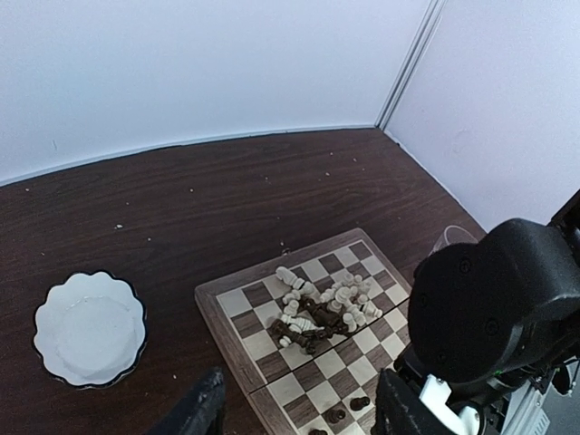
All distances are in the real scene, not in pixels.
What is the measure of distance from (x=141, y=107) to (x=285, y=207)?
329 millimetres

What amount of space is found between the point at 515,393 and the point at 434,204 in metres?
0.455

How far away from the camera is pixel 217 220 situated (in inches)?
18.31

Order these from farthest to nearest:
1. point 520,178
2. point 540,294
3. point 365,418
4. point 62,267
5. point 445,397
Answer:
1. point 520,178
2. point 62,267
3. point 365,418
4. point 445,397
5. point 540,294

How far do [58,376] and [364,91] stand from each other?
0.884m

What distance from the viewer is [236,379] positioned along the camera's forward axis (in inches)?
12.29

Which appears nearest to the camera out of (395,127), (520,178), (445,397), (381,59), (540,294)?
(540,294)

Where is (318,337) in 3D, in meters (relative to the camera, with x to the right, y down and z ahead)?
(0.023, 0.126, 0.331)

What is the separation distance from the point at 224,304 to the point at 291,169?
1.116 feet

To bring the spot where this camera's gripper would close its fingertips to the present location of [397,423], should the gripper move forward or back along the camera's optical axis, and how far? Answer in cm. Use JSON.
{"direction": "back", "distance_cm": 2.4}

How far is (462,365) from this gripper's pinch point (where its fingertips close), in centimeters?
6.2

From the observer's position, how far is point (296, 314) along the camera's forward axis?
365 millimetres

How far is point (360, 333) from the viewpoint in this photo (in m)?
0.369

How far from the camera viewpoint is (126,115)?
477mm

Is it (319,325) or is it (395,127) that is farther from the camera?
(395,127)

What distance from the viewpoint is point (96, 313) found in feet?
0.990

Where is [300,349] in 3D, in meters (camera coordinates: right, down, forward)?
(0.002, 0.142, 0.335)

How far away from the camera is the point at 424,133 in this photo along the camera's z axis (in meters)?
0.818

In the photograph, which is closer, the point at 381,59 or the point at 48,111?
the point at 48,111

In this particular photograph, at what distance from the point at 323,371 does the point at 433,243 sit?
1.235 ft

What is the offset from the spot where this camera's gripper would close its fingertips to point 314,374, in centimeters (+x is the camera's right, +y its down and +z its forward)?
(1.8, 11.5, 22.5)

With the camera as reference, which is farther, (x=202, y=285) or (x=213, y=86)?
(x=213, y=86)

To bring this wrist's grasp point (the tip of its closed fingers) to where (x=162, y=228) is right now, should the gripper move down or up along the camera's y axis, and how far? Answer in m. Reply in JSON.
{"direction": "up", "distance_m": 0.050}

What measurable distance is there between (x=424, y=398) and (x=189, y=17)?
23.05 inches

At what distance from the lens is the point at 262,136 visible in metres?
0.664

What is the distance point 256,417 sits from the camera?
290 millimetres

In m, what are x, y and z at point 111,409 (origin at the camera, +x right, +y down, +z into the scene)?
(-0.201, 0.196, 0.245)
